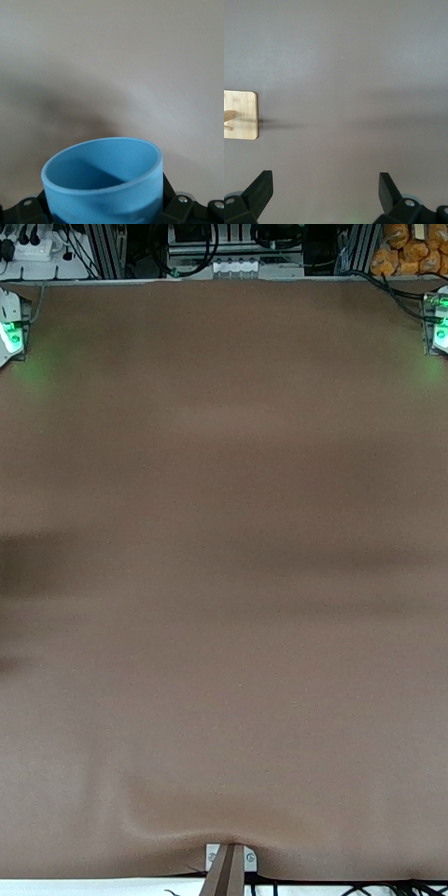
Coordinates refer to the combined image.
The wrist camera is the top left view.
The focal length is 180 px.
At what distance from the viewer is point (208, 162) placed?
0.688 feet

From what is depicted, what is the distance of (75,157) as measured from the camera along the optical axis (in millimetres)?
152

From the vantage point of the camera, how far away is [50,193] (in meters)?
0.102

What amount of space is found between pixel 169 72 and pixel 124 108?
6.6cm

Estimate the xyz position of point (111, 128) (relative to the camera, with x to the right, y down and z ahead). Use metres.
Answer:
(0.000, 0.020, 0.210)

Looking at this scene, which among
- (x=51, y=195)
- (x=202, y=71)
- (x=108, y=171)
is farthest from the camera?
(x=202, y=71)

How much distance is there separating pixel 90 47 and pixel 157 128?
12.1cm

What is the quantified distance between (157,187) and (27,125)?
0.542ft

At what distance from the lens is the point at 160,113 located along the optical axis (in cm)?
20.8

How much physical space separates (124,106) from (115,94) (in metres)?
0.016

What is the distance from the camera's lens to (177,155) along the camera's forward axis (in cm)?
21.0

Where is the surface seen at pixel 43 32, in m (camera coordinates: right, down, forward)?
(-0.076, -0.089, 0.206)

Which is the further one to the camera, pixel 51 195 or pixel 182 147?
pixel 182 147

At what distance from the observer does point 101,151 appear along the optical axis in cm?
15.9

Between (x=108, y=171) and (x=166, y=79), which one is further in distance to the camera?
(x=166, y=79)

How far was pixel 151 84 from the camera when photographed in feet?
0.676

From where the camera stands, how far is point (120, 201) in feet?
0.303

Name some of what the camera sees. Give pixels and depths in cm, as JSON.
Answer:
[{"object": "cup", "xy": [106, 161], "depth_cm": 16.2}]
